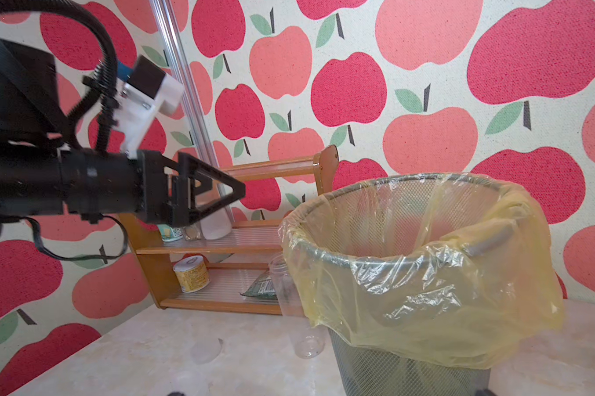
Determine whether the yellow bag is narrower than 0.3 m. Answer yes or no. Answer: yes
